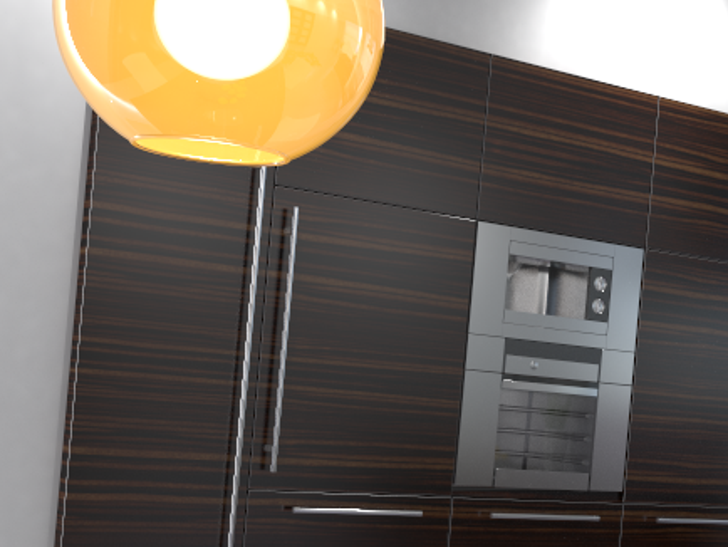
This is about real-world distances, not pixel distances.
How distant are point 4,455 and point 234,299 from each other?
0.86 metres

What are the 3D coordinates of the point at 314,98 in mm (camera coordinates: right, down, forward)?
(-50, -183, 1604)

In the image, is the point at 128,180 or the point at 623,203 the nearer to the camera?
the point at 128,180

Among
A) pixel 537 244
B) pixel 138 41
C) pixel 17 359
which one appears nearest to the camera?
pixel 138 41

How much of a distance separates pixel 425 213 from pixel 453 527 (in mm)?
1126

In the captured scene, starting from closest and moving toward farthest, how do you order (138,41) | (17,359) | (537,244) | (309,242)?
(138,41)
(17,359)
(309,242)
(537,244)

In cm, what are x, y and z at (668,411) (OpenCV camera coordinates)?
(121, 55, 581)

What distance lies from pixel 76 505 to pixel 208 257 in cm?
88

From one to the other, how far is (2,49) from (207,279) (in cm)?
91

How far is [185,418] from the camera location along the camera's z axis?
15.8 feet

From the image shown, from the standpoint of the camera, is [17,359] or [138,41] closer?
[138,41]

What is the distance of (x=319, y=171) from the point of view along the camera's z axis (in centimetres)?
506

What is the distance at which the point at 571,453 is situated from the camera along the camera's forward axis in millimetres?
5568

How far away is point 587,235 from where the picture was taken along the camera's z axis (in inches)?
221

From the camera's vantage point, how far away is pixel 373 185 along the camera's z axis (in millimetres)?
5163

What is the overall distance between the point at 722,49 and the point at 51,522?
3.26 meters

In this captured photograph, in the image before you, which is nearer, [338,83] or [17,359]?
[338,83]

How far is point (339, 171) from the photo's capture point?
510 cm

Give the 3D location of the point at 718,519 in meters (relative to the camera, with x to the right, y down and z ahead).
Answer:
(1.45, 1.00, 5.94)

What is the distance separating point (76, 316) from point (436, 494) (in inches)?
56.1

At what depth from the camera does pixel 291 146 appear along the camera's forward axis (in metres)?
1.66

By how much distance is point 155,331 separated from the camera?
476 cm

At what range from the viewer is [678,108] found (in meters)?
5.85
